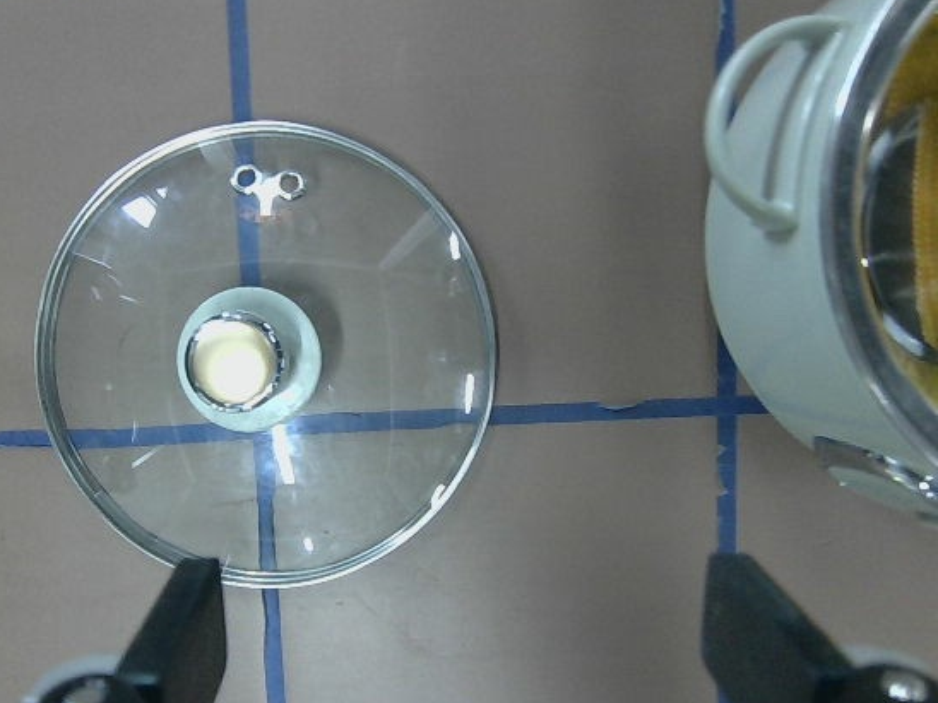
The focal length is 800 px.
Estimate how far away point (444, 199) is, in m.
0.402
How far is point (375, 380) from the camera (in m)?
0.412
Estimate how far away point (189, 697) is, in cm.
12.2
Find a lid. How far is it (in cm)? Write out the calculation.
Location: (356, 406)
Edges: (46, 276), (484, 429)
Size in pixels = sqrt((484 - 46)**2 + (429 - 276)**2) = 464 px
Physical size ~ 23.8 cm
Depth = focal length * physical size / size in pixels = 800 * 23.8 / 464 = 41.0 cm
